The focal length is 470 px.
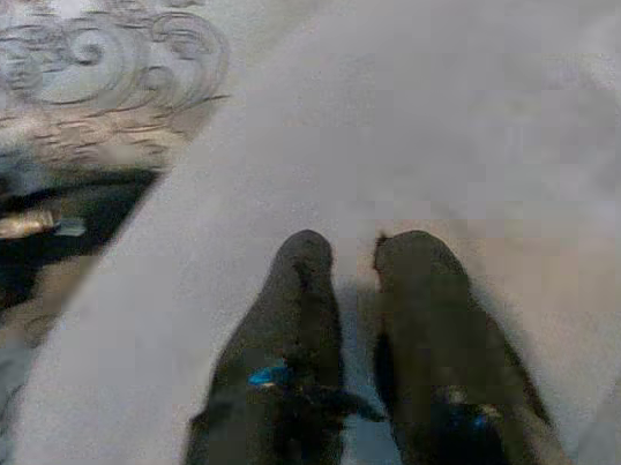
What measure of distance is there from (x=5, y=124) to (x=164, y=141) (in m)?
0.092

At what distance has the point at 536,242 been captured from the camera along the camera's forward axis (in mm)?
101

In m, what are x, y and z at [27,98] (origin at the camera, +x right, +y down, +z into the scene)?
(-0.175, -0.083, 0.292)

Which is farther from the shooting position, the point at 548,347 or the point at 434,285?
the point at 548,347

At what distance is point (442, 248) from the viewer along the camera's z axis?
8.4 cm

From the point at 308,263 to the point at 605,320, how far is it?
0.057 meters

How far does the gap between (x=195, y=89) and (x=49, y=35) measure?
0.309 feet

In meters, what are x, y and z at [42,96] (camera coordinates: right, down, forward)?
(-0.167, -0.085, 0.294)

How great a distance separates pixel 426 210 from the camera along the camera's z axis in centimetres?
11.5

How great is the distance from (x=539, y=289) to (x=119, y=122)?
11.05 inches

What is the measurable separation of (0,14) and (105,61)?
0.212ft

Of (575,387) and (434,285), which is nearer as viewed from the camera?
(434,285)

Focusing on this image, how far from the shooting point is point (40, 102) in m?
0.294

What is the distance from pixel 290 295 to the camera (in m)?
0.075

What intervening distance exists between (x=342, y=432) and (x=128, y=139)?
0.276 metres

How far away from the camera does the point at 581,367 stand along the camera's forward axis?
0.298ft

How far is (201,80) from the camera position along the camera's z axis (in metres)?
0.319

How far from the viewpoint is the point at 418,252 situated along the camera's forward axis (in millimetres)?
82

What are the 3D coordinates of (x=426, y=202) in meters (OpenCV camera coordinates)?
(0.028, -0.007, 0.116)

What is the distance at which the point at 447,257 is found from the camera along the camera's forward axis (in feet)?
0.267
